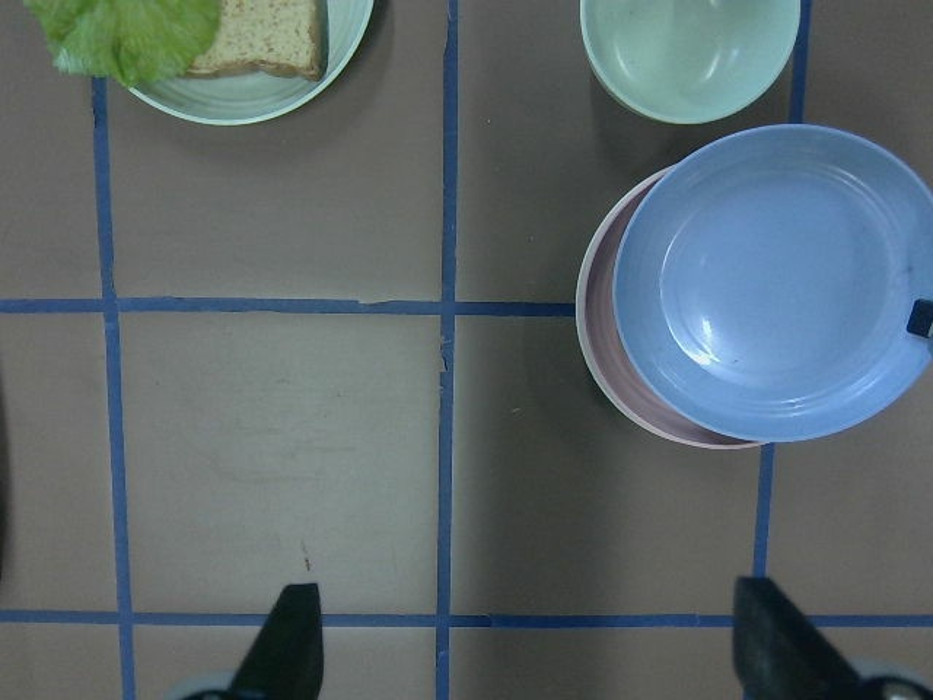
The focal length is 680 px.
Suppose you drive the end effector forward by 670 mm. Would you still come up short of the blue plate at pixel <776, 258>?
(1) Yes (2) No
(2)
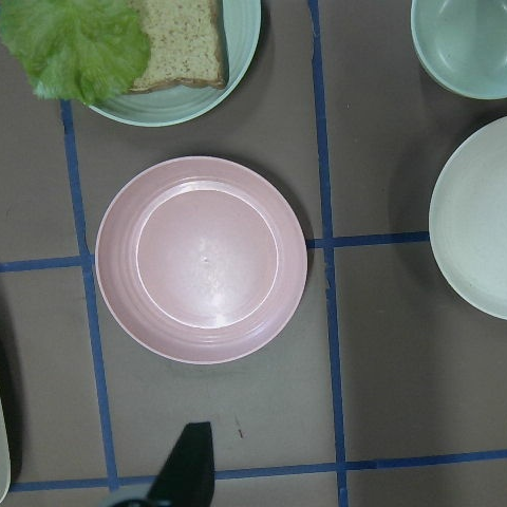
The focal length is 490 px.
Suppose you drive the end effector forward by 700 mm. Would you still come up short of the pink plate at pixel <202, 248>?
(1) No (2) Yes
(1)
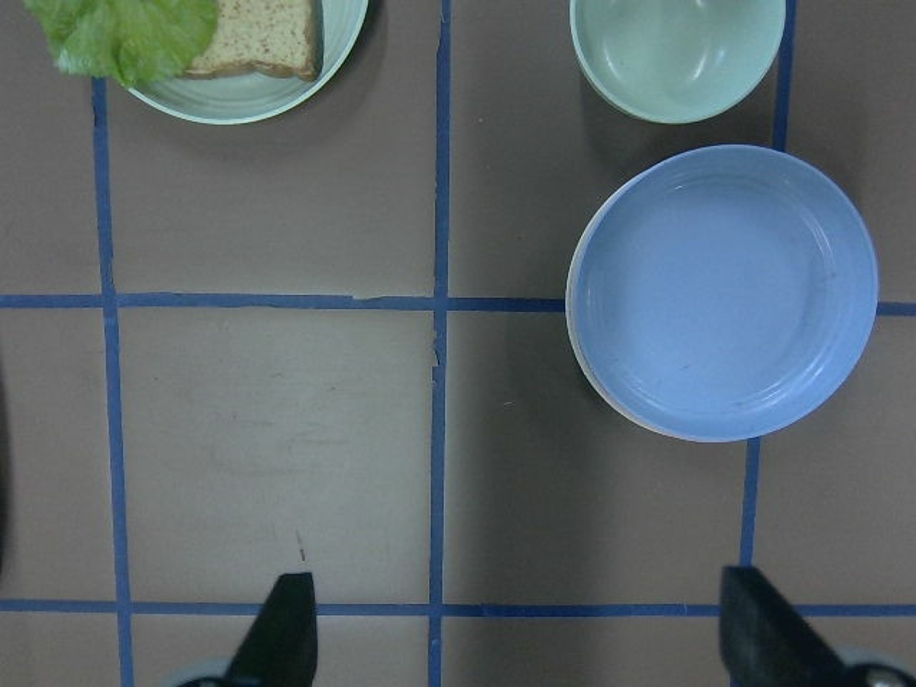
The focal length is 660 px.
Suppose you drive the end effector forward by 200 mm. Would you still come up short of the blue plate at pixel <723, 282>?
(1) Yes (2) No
(1)
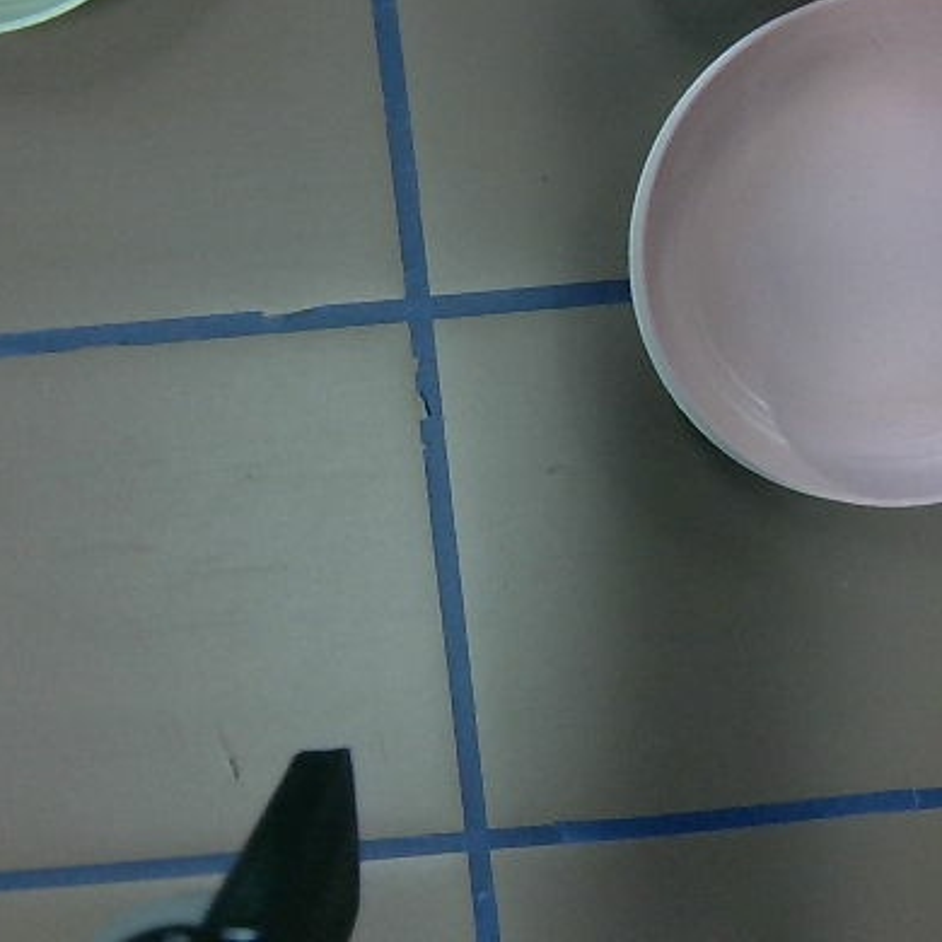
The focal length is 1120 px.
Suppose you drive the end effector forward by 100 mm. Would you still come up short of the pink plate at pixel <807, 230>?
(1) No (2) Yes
(2)
